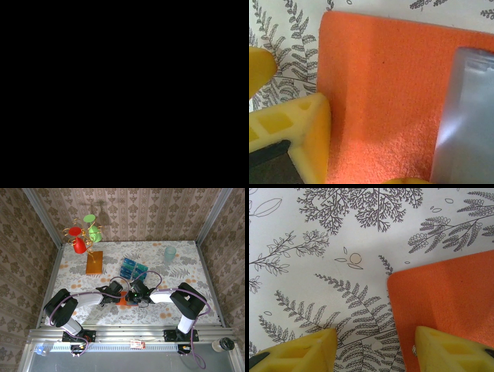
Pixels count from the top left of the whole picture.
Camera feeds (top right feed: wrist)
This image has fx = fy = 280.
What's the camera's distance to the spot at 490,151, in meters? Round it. 0.07 meters.
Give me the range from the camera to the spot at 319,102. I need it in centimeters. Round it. 12 centimeters.
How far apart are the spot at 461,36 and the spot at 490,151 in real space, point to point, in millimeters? 34 millimeters.
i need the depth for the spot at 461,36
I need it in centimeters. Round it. 8 centimeters.
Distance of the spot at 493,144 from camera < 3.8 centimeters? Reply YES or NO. NO.
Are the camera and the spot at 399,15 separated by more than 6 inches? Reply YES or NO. NO.
